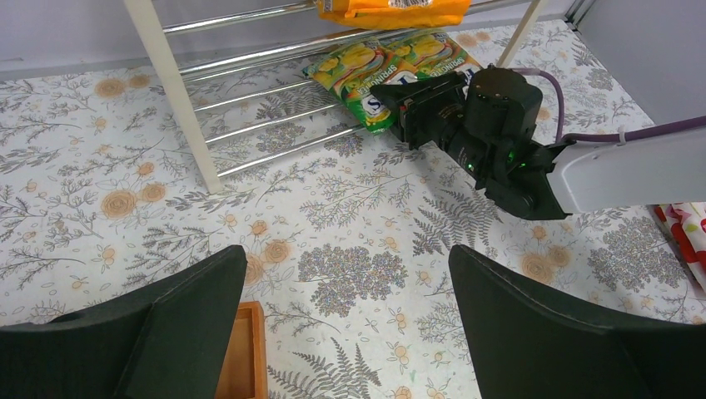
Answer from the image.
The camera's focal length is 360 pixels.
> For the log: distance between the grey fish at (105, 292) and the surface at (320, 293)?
not in this picture
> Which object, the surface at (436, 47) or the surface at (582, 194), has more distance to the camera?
the surface at (436, 47)
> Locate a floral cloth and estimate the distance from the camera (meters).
(350, 209), 0.471 m
